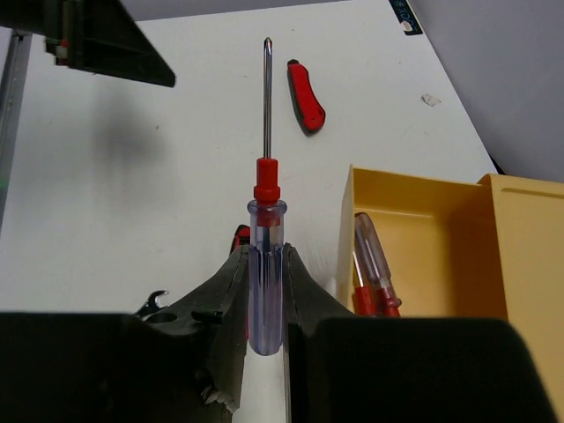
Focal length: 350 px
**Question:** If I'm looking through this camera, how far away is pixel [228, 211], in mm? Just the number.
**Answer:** 469

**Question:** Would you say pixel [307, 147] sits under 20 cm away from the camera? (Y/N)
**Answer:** N

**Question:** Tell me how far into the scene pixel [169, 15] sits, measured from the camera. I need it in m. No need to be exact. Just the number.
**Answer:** 0.64

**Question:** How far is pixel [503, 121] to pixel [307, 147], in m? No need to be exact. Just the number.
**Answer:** 0.29

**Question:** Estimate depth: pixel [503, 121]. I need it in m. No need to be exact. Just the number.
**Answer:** 0.50

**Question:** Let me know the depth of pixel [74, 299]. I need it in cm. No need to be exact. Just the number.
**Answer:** 42

